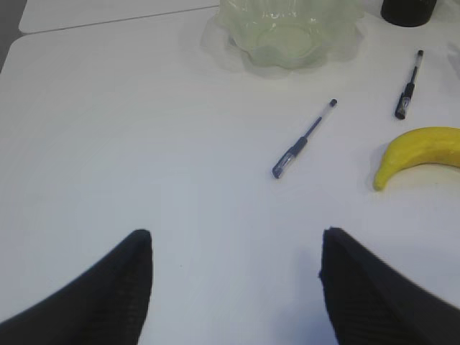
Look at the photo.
<question>My fingers vs the banana at [435, 145]: how far apart, left to right? Answer in metres. Just the number. Use signs: + is left.</question>
<answer>-0.216</answer>
<question>Could you work out how far sideways the hand must move to line up with the pen at [290, 156]? Answer in metres. Just the number. Positive means left.</question>
<answer>-0.066</answer>
<question>Along the gripper's pointing direction, would the banana at [435, 145] lie beyond a 0.46 m advance? Write 1 for yes and 0 for no.</question>
<answer>0</answer>
